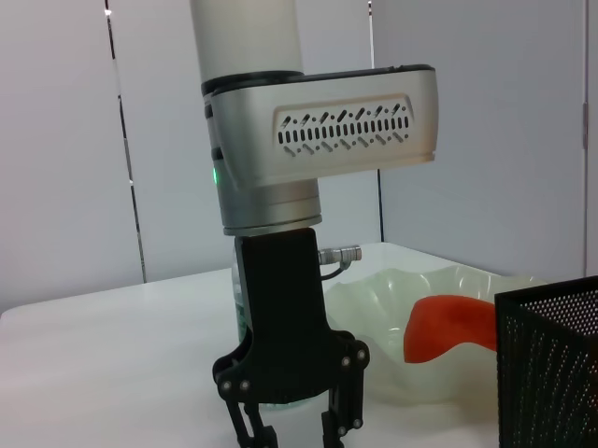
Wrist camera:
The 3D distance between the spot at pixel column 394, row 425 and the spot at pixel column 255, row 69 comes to 271 millimeters.
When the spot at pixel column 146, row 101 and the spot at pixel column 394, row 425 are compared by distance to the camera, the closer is the spot at pixel column 394, row 425.
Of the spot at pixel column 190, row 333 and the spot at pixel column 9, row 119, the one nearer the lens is the spot at pixel column 190, row 333.
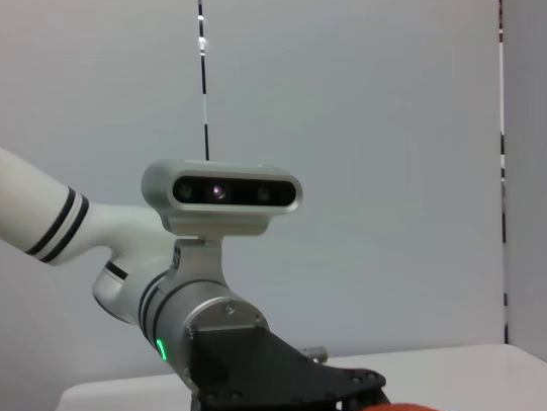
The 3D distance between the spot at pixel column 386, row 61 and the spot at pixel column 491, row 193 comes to 237 millimeters.
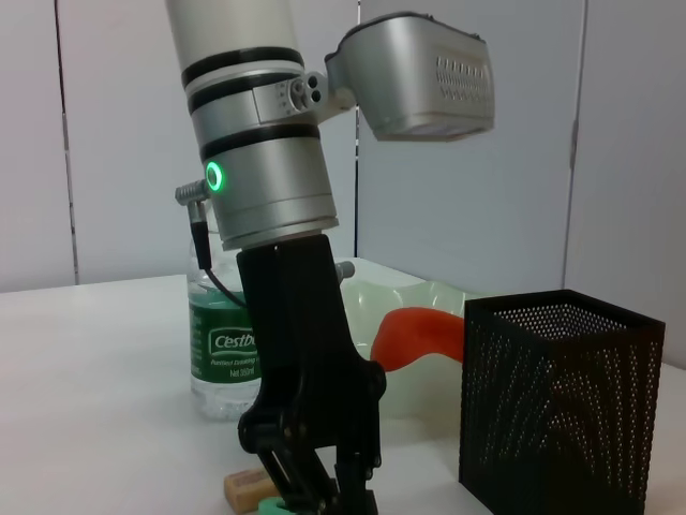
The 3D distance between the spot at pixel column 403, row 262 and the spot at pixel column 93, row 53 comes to 487 millimeters.
